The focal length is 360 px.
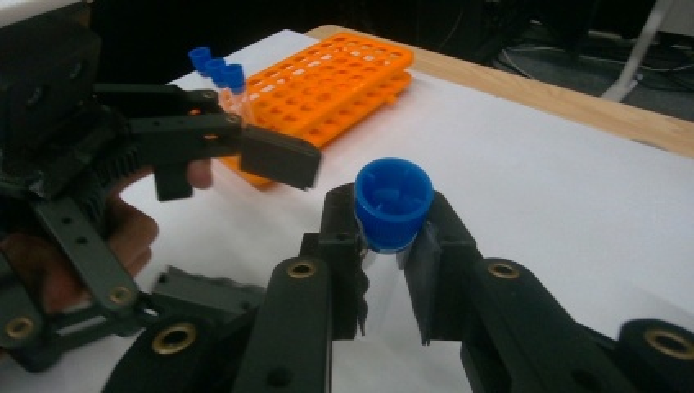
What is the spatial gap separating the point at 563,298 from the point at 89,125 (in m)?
0.282

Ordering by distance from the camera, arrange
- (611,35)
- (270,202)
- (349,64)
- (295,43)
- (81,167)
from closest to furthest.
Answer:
(81,167) → (270,202) → (349,64) → (295,43) → (611,35)

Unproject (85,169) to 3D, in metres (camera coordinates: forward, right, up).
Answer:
(0.143, -0.105, 0.011)

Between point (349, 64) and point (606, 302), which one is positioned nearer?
point (606, 302)

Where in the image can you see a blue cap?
(395,202)

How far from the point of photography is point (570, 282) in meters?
0.243

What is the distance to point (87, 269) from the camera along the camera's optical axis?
0.357 ft

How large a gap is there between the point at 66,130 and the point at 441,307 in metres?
0.153

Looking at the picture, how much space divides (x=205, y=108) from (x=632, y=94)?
5.806 feet

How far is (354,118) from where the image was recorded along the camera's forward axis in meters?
0.378

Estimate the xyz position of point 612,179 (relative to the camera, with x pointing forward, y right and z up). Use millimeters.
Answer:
(304, 230, 14)

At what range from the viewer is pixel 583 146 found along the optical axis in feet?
1.104

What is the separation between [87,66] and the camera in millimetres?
151

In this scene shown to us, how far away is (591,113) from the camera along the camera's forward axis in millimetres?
403

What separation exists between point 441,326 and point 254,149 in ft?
0.412

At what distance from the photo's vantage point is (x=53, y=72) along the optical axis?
133 millimetres

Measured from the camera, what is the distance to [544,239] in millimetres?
269

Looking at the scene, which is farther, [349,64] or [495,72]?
[495,72]
